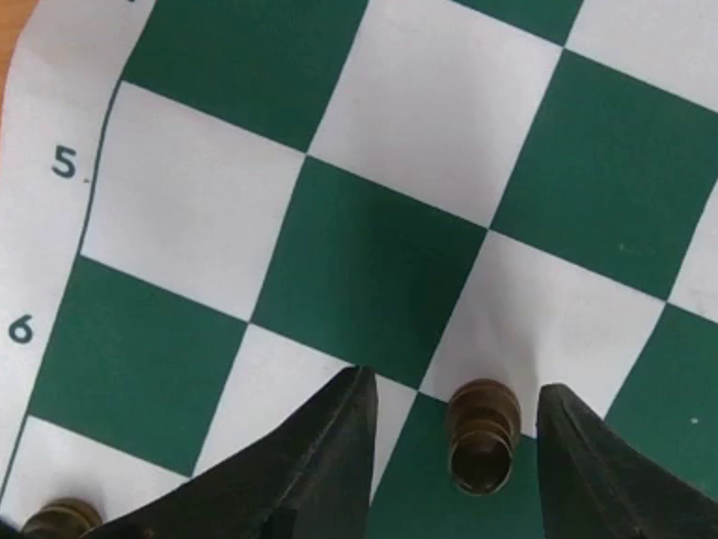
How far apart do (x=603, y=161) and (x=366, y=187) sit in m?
0.046

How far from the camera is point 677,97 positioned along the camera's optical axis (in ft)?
0.480

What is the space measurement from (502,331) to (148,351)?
0.073 meters

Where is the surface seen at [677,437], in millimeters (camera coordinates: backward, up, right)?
(-157, -34, 65)

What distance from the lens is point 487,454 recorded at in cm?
14.0

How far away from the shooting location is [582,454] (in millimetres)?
100

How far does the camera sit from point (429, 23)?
0.497ft

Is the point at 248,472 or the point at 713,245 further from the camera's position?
the point at 713,245

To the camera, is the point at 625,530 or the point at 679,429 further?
the point at 679,429

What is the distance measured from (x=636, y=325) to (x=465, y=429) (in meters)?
0.041

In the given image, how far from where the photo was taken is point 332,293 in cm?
16.2

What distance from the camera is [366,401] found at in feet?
0.439

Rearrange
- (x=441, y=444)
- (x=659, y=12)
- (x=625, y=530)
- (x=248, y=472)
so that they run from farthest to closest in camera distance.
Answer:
(x=441, y=444)
(x=659, y=12)
(x=248, y=472)
(x=625, y=530)

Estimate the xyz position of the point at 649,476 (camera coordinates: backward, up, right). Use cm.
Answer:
(-9.2, -2.5, 3.5)

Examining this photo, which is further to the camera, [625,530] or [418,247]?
[418,247]

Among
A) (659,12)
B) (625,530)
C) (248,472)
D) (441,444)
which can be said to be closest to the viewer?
(625,530)

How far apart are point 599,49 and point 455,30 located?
0.089 ft

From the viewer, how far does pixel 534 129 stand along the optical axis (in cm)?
15.1

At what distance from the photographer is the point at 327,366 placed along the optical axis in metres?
0.166

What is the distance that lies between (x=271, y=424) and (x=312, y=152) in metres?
0.057

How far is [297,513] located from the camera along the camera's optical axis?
8.3 cm

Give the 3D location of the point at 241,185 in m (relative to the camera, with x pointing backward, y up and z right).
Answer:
(-0.161, 0.016, -0.022)

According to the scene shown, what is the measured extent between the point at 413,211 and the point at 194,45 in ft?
0.170
